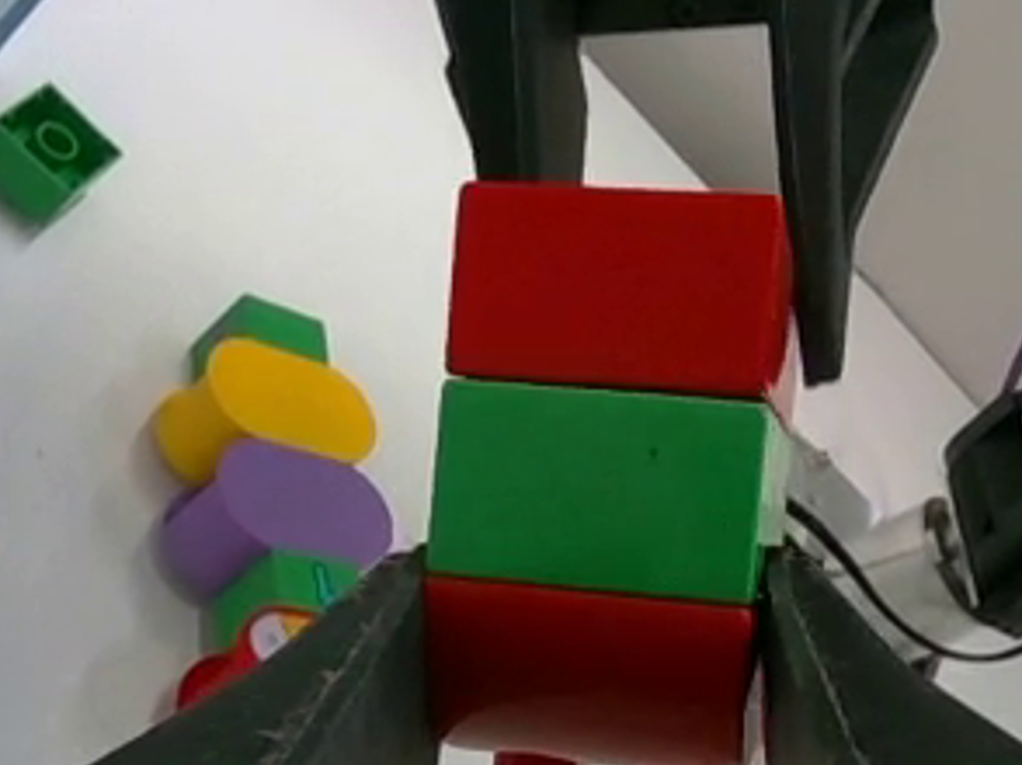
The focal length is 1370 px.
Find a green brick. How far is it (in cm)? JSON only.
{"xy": [651, 495], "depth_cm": 13.1}
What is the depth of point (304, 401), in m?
0.438
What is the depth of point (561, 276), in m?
0.133
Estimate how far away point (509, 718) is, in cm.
13.5
